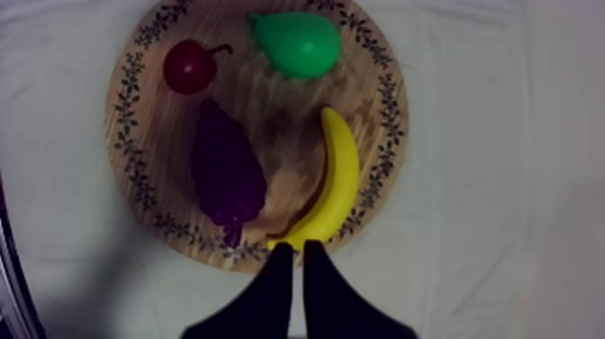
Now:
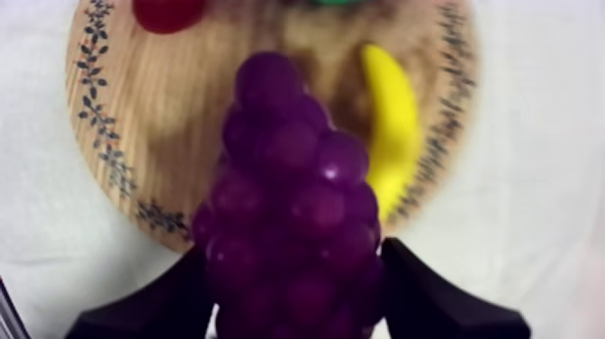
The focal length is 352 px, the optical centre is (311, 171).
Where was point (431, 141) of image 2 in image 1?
[372, 177]
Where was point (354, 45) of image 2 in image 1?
[316, 107]
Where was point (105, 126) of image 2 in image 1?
[135, 156]
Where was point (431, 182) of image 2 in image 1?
[370, 206]
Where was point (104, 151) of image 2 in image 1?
[133, 175]
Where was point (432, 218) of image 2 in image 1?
[372, 234]
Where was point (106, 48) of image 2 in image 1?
[138, 97]
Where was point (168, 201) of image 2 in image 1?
[179, 214]
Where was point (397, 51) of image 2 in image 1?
[346, 112]
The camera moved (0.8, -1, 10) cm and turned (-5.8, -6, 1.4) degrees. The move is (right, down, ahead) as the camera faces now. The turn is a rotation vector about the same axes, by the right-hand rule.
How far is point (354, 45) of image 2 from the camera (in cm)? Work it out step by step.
In image 1: (316, 107)
Lens distortion: too large to triangulate
Depth ≈ 23.2 cm
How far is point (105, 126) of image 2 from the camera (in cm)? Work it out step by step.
In image 1: (135, 156)
Lens distortion: too large to triangulate
Depth ≈ 20.8 cm
